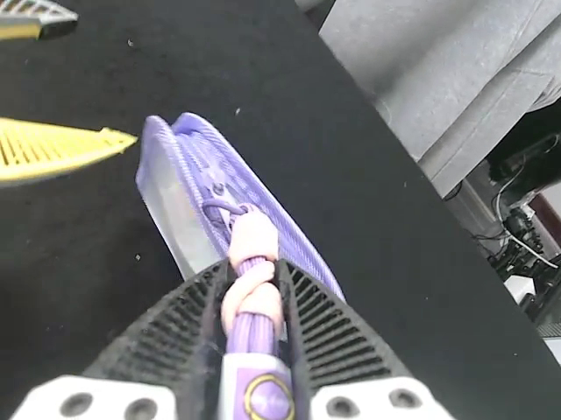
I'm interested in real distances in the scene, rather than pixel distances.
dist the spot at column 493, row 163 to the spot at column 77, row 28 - 68.0 inches.
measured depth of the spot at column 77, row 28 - 17.1 inches.
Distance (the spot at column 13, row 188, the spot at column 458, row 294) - 18.6 inches.
